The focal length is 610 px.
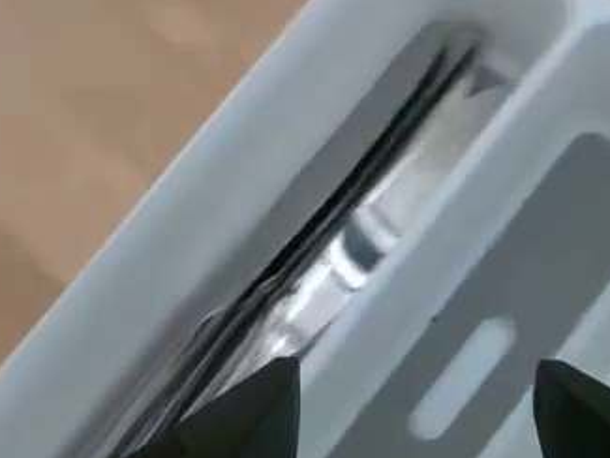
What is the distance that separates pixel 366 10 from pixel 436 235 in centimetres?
7.1

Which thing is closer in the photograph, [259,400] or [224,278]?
[259,400]

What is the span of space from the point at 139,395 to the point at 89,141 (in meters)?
0.103

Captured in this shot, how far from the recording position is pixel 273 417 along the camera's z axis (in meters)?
0.081

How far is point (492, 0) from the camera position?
0.182 m

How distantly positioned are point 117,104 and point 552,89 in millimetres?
159

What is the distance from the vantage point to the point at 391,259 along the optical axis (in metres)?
0.154

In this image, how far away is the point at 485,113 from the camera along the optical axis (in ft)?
0.628

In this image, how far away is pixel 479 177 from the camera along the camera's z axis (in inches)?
6.31

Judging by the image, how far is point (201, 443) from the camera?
0.070 m

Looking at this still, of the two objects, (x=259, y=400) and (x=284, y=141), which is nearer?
(x=259, y=400)

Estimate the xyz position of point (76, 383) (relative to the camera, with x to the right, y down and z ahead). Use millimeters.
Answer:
(-64, 43, 173)

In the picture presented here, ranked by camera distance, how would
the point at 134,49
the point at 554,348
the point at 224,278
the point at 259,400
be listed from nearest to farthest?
the point at 259,400, the point at 554,348, the point at 224,278, the point at 134,49

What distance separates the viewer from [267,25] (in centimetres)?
23.6

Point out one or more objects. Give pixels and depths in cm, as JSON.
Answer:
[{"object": "knives", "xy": [323, 273], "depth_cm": 18.9}]

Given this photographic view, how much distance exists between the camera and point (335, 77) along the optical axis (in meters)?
0.188

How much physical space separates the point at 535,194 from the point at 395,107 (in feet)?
0.174

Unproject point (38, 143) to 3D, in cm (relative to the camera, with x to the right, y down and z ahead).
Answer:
(-10.0, -3.2, 24.4)
